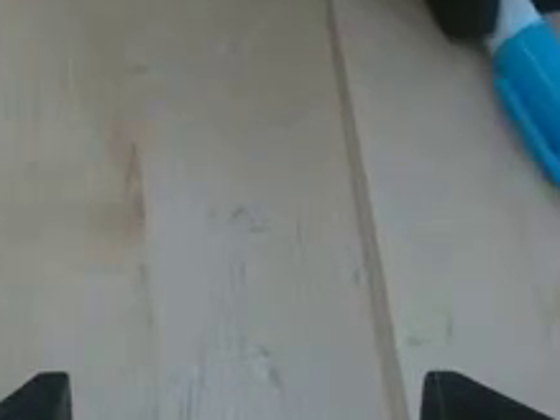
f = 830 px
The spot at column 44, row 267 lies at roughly 13.2 cm from the camera.
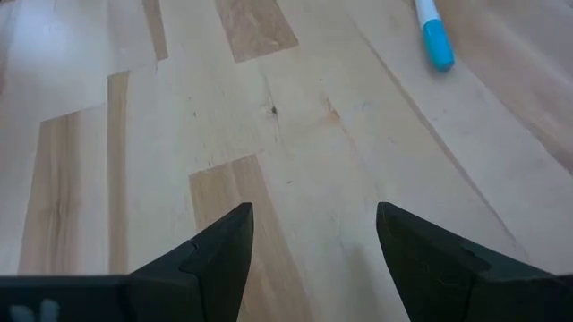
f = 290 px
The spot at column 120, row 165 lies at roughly 16.4 cm from the camera.
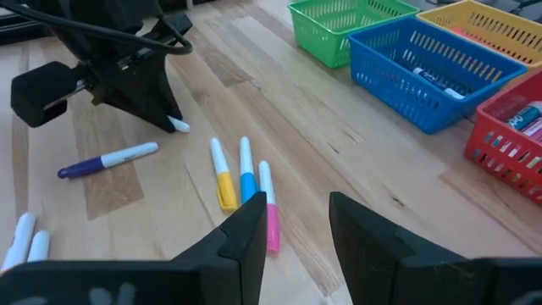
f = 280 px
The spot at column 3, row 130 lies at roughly 30.3 cm from the camera.
